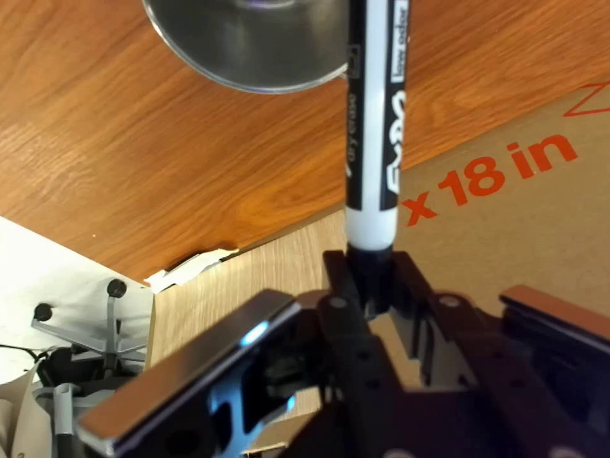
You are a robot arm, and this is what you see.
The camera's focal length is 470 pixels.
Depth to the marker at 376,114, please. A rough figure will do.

5 in

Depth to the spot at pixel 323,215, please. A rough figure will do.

15 in

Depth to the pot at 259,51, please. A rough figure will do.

9 in

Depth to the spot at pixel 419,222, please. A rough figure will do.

13 in

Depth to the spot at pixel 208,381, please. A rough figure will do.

4 in

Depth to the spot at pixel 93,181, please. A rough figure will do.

13 in

